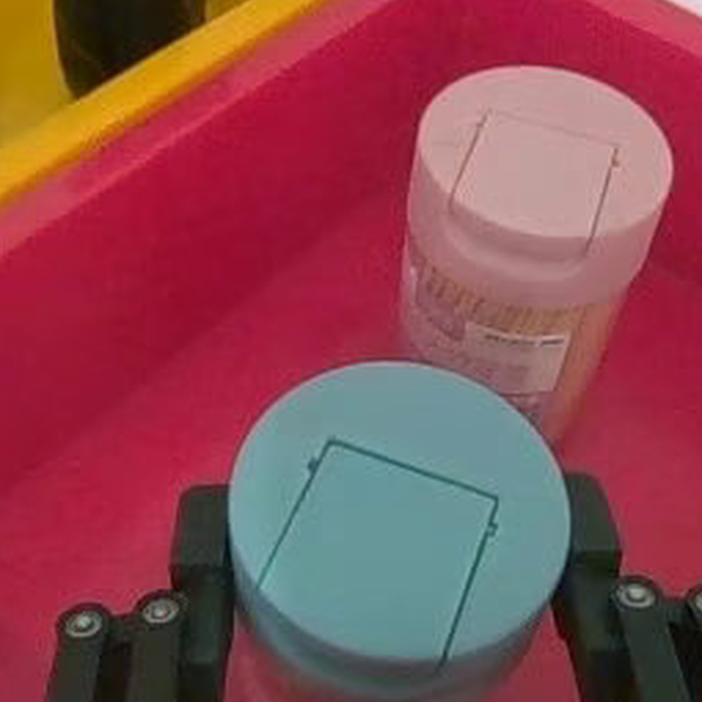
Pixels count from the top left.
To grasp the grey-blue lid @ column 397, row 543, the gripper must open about 47 mm.
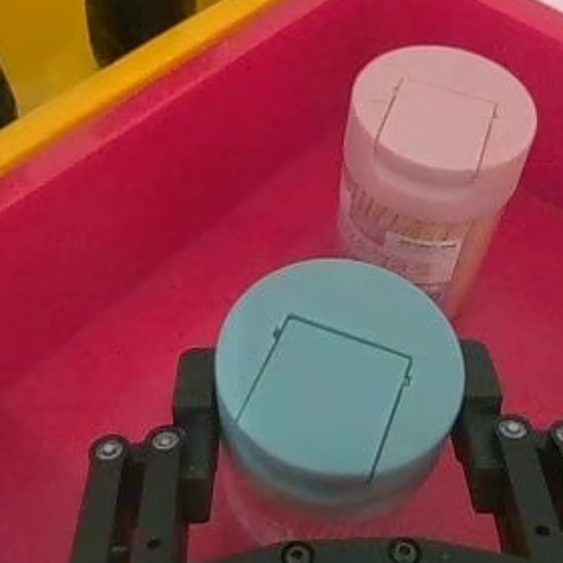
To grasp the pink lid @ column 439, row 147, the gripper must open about 46 mm.
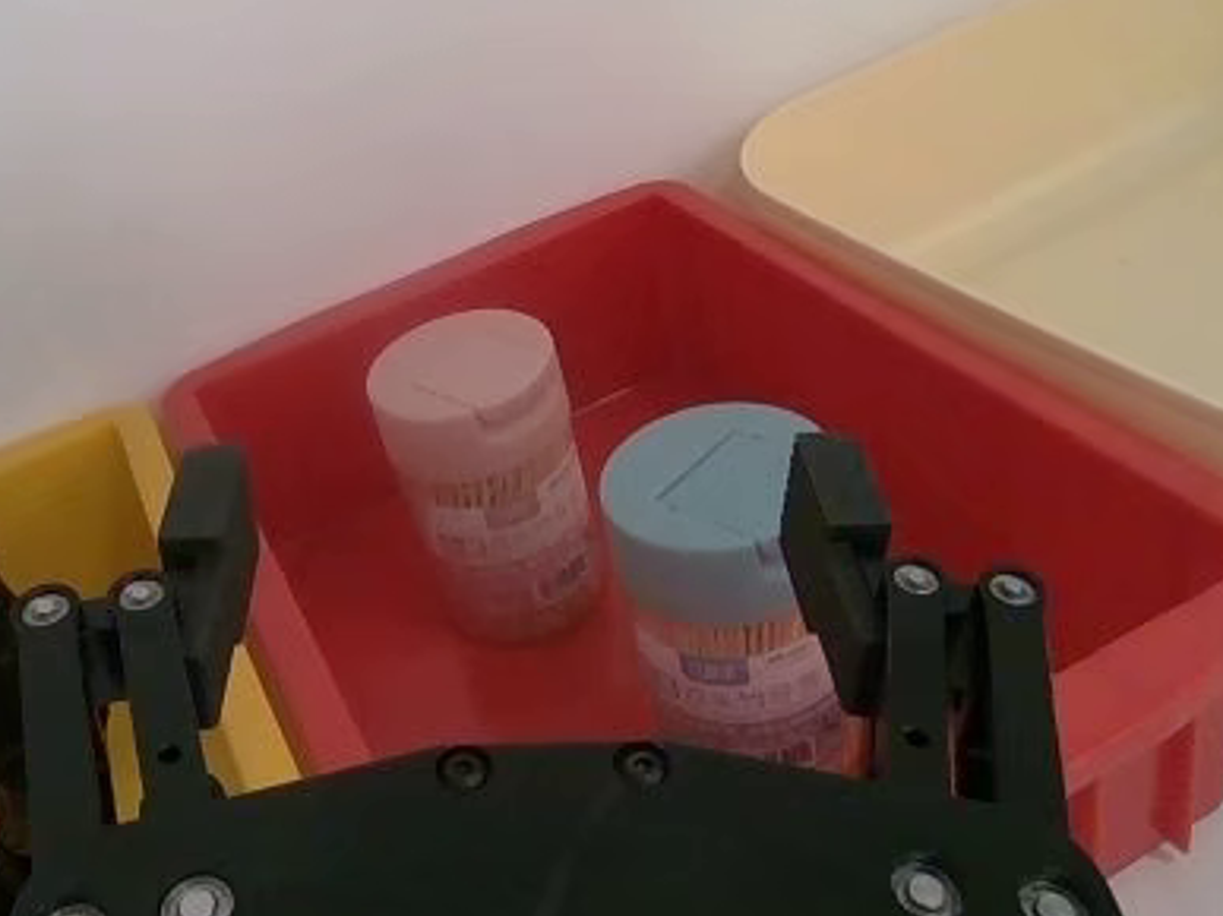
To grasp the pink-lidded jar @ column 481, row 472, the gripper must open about 46 mm.
